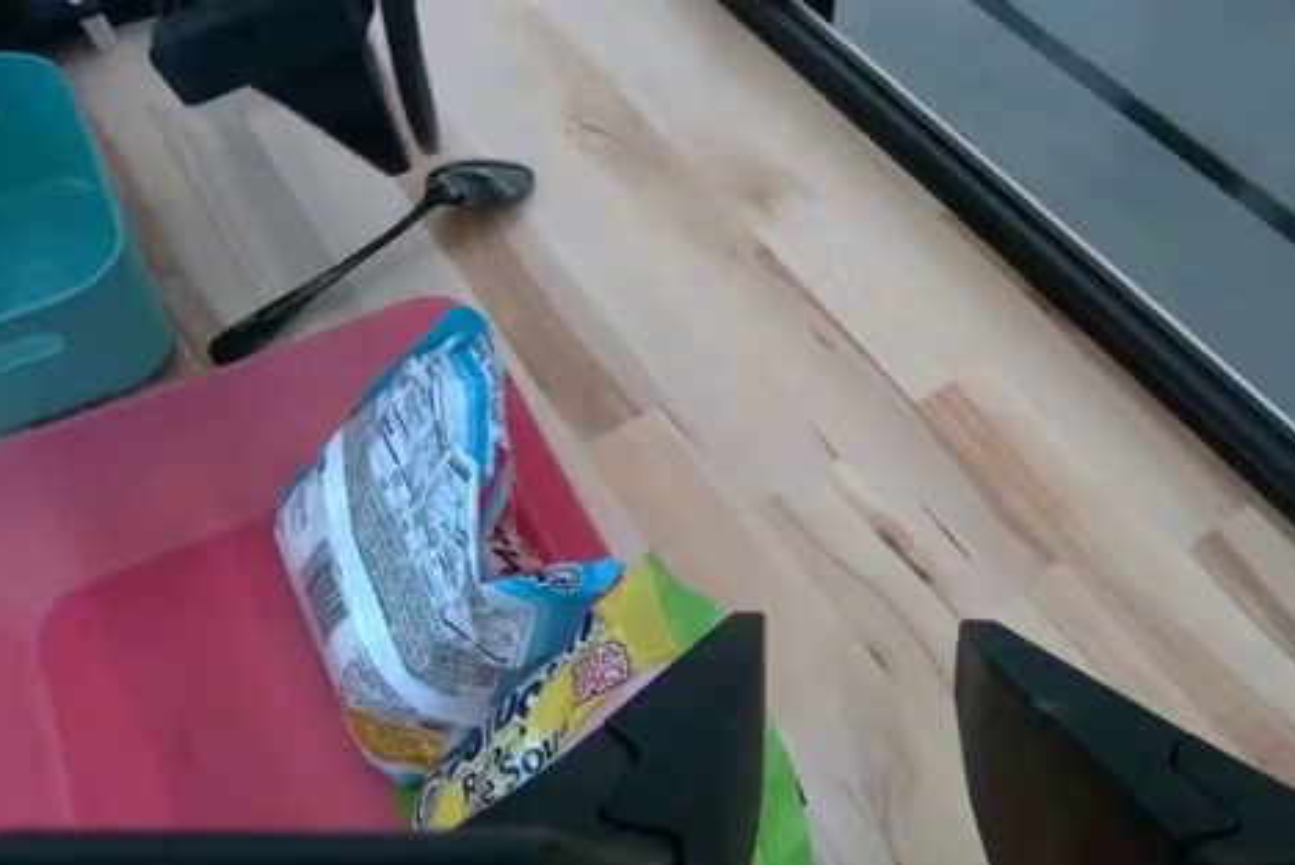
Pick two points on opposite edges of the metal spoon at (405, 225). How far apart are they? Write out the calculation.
True size ≈ 15.0 cm
Edges: (226, 328), (513, 164)
Size in pixels = √((513 - 226)² + (328 - 164)²) = 331 px
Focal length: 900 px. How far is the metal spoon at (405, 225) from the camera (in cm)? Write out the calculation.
Distance from the camera = focal length · true size / size in pixels = 900 · 15.0 / 331 = 40.8 cm
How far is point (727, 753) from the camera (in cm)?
7.4
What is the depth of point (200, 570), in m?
0.323
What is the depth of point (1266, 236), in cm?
180.5
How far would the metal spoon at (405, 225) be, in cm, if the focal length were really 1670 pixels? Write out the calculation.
Distance from the camera = focal length · true size / size in pixels = 1670 · 15.0 / 331 = 75.7 cm
